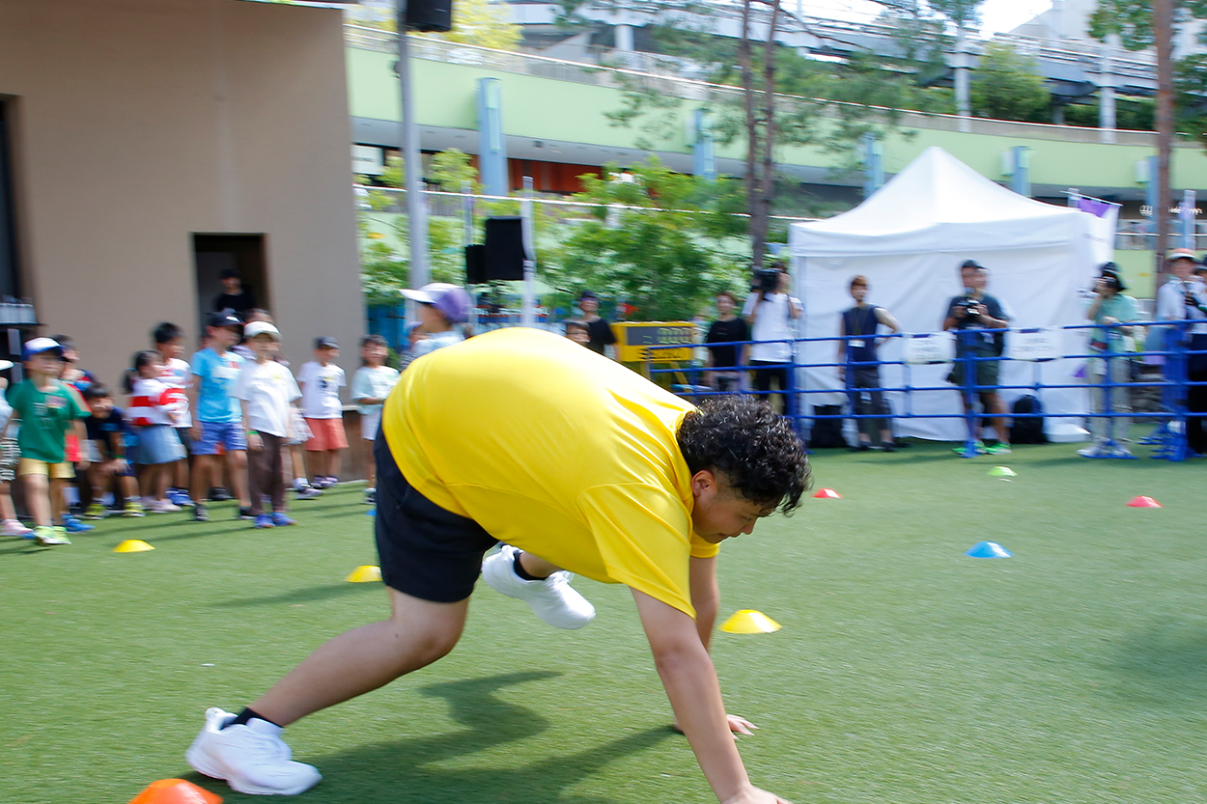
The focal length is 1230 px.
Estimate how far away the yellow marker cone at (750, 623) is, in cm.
484.8
